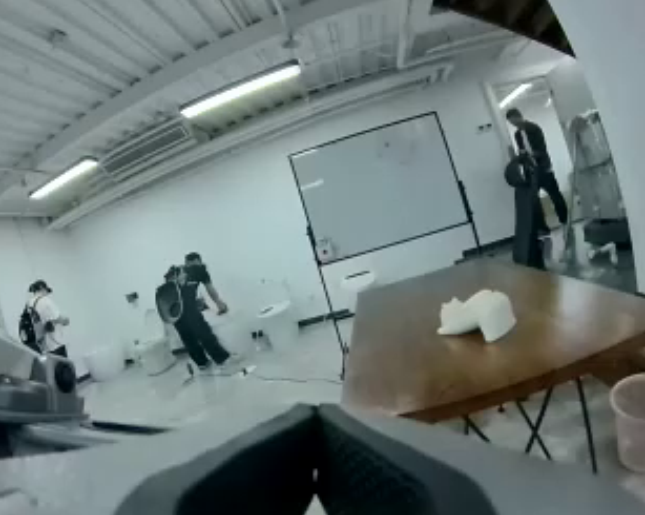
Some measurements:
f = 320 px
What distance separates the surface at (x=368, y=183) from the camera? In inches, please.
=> 92.2in.
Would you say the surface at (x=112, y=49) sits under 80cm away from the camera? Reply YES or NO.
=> NO.
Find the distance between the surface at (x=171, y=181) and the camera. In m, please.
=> 4.056m.
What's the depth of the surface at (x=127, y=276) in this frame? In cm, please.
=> 421.4cm.
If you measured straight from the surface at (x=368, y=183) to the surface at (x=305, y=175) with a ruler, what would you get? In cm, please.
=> 48.6cm.
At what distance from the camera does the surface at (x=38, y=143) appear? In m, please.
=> 2.581m.
